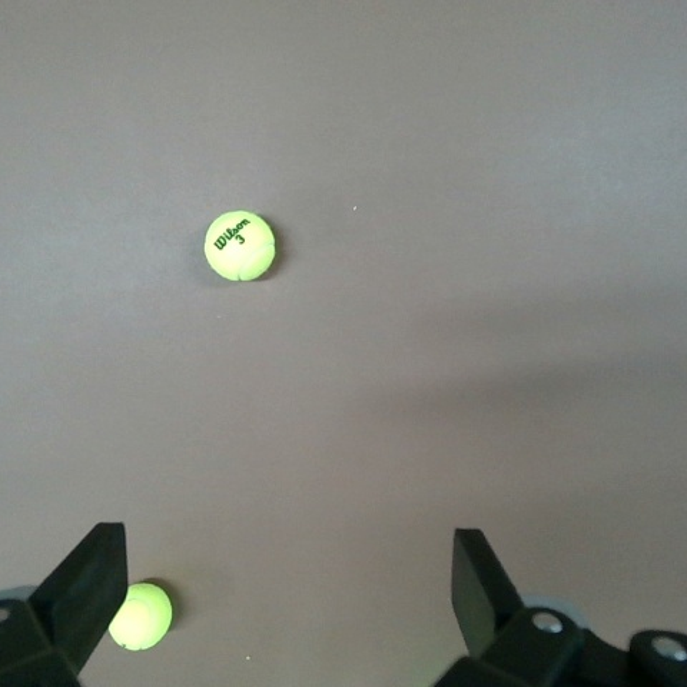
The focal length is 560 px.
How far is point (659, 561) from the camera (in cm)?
62.8
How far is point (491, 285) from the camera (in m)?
0.59
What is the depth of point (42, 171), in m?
0.57
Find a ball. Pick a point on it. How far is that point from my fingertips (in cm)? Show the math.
Where the fingertips would meet: pixel (290, 559), depth ≈ 16.4 cm
Ball: pixel (239, 246), depth ≈ 52.3 cm
Forward = object depth - fingertip depth = 52.3 - 16.4 = 35.9 cm
Right of the fingertips ≈ -7.0 cm
Down from the fingertips ≈ -15.9 cm
Distance = √(forward² + right² + down²) = √(35.9² + (-7.0)² + (-15.9)²) = 39.9 cm
